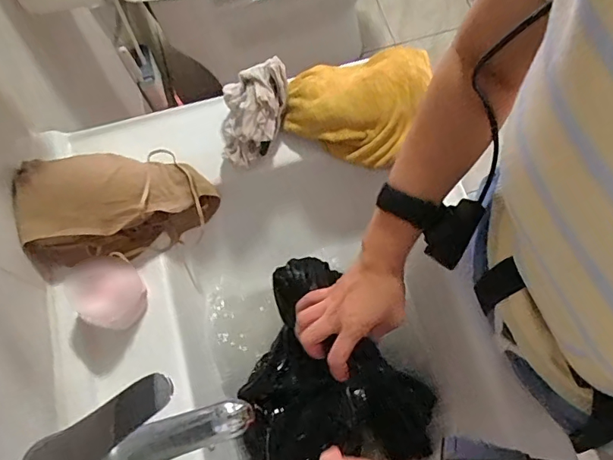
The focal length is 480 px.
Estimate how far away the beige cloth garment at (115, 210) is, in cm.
54.8
